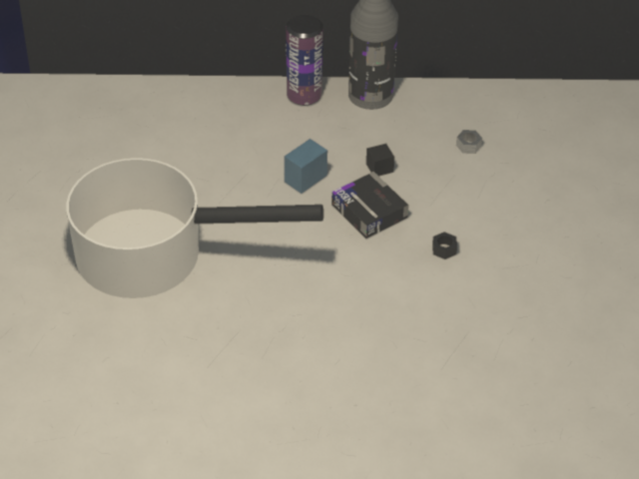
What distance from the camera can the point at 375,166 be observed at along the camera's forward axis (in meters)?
2.173

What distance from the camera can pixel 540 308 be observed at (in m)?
2.019

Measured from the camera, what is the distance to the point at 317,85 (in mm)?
2271

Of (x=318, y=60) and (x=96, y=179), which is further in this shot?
(x=318, y=60)

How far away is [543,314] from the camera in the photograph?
201.1 cm

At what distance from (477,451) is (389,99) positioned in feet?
2.110

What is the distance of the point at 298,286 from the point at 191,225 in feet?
0.543

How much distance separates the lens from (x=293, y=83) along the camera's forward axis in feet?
7.434

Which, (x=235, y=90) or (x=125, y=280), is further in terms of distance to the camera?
(x=235, y=90)

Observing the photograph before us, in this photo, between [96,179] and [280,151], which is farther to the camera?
[280,151]

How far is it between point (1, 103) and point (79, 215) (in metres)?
0.319

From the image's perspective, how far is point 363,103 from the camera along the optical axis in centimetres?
228.4

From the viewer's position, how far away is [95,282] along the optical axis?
6.639 feet

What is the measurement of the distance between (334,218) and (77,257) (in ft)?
1.175

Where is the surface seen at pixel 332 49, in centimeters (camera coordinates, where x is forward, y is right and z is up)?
(271.3, 2.4, 33.4)

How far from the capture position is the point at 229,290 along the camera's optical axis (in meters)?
2.034

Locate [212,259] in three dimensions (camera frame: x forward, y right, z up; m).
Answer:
(2.072, -0.144, -0.027)
